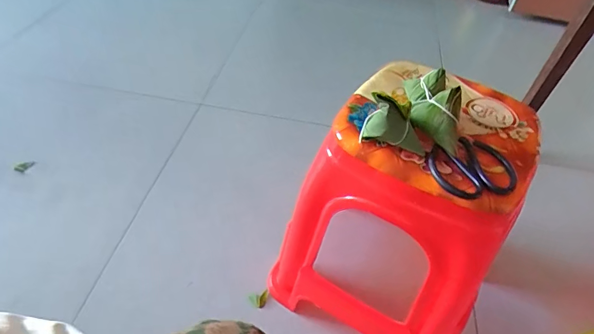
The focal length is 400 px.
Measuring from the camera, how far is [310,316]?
0.818m

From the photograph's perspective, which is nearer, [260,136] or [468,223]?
[468,223]

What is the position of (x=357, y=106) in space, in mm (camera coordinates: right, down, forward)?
(92, -92, 604)

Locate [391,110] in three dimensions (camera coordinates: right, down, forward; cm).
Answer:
(12.2, -7.3, 51.2)

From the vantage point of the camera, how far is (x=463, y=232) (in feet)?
1.672

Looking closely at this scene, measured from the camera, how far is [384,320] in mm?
706

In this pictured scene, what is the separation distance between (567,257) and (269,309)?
834mm

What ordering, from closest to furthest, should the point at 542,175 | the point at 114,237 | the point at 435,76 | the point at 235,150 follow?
the point at 435,76
the point at 542,175
the point at 114,237
the point at 235,150

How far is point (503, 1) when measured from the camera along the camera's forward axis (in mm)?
2209

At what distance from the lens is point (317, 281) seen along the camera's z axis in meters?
0.750

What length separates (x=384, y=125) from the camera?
52.6cm

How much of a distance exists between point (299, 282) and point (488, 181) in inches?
16.27

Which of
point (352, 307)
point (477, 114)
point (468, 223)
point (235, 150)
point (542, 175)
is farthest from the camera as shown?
point (235, 150)

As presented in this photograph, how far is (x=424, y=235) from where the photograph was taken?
21.55 inches

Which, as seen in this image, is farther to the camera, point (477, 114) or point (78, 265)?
point (78, 265)

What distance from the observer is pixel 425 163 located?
0.527 meters

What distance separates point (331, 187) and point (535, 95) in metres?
0.811

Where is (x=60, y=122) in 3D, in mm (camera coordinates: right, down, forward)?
(-770, -145, 1292)

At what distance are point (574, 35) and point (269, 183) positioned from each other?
38.32 inches

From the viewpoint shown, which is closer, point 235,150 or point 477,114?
point 477,114

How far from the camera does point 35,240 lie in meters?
1.149

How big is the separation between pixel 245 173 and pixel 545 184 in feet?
3.030

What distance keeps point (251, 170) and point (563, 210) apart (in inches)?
37.65
